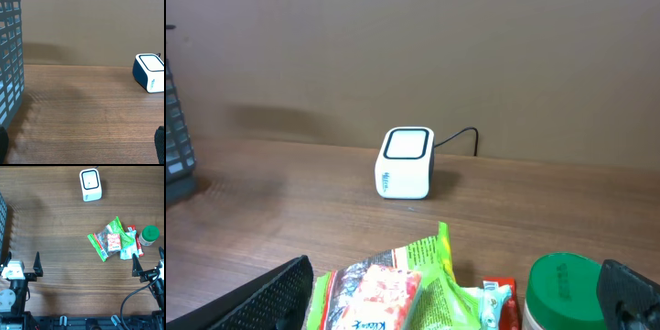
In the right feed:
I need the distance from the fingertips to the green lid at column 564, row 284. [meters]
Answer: 0.161 meters
